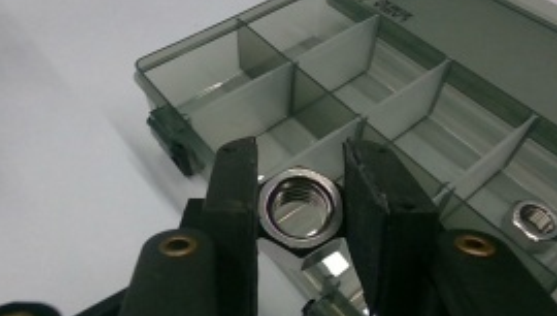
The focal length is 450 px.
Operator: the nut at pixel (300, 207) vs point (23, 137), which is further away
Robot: Point (23, 137)
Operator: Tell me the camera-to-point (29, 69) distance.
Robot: 11.1 inches
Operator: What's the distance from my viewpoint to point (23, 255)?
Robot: 8.0 inches
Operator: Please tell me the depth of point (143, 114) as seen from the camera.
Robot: 10.2 inches
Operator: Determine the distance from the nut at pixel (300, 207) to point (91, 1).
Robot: 11.8 inches
